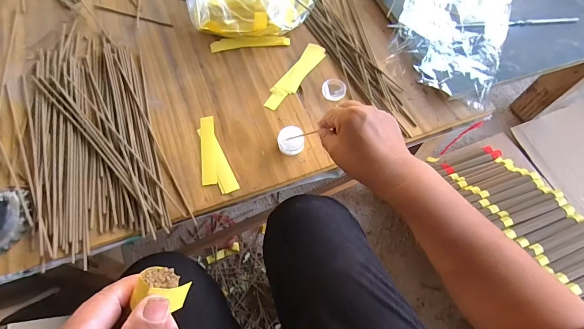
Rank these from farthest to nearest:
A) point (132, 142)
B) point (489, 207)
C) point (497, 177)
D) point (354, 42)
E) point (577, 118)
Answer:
point (577, 118)
point (497, 177)
point (489, 207)
point (354, 42)
point (132, 142)

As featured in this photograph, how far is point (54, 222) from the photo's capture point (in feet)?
1.26

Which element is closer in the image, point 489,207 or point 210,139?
point 210,139

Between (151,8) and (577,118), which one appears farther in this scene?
(577,118)

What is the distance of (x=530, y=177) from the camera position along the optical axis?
757 millimetres

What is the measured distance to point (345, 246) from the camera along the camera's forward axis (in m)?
0.40

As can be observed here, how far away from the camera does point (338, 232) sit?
0.41 m

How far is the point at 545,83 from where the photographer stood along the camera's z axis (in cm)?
87.7

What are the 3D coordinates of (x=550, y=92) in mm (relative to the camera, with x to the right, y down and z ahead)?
(739, -206, 875)

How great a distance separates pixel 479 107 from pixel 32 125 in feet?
2.18

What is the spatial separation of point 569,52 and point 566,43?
0.070 feet

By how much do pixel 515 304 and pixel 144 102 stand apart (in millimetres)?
510

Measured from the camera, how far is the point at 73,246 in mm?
376

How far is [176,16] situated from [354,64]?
1.112 feet

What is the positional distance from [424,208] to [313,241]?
172 mm

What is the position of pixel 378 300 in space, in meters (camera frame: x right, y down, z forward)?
(0.107, 0.166, 0.376)

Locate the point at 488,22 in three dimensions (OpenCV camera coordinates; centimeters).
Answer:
(33.1, -23.8, 51.6)

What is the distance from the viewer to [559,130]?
3.011 feet

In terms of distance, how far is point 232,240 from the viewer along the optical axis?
0.81 metres

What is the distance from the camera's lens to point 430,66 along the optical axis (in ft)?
1.58

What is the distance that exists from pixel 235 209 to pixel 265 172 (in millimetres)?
459

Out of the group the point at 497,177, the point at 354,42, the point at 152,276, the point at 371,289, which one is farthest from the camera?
the point at 497,177

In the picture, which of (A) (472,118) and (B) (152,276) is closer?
(B) (152,276)
